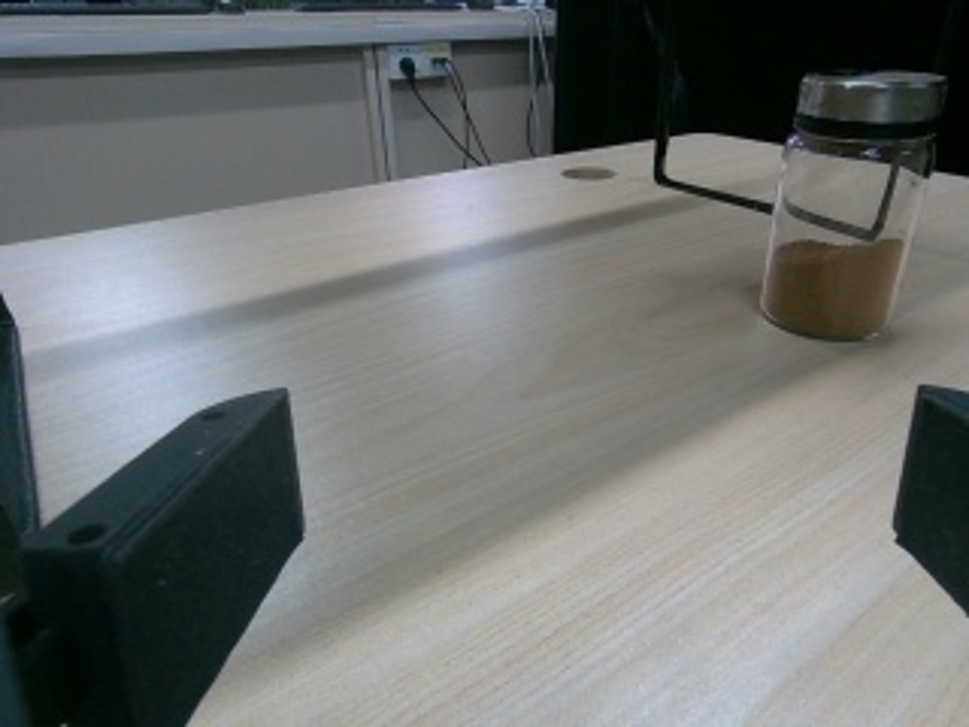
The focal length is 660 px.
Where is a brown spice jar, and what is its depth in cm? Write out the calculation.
Location: (831, 280)
Edges: (832, 243), (832, 337)
Size in pixels = 337 − 243 = 94 px
Real size ≈ 4.2 cm
Depth = focal length × real size ÷ size in pixels = 660 × 4.2 ÷ 94 = 29.5 cm
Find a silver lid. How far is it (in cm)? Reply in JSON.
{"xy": [885, 98], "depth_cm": 24.4}
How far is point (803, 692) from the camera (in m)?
0.144
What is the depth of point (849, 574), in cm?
17.5
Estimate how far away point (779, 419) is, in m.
0.240
